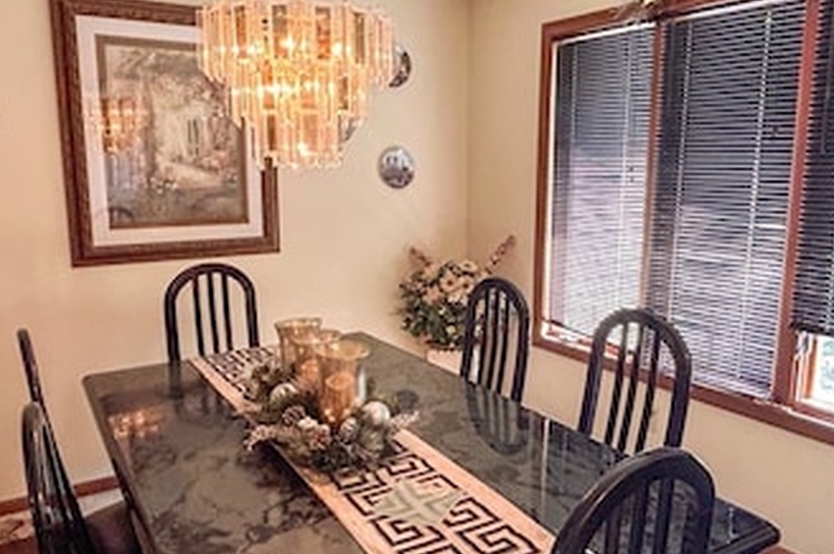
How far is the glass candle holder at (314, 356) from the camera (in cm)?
171.8
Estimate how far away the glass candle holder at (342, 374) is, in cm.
165.2
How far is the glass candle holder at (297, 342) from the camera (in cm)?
181.5
